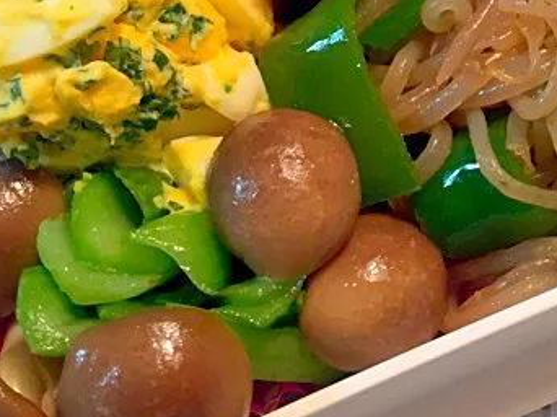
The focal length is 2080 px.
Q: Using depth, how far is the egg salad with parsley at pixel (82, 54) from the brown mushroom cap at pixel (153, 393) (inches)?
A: 1.7 inches
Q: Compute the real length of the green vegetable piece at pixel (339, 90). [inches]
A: 1.0 inches
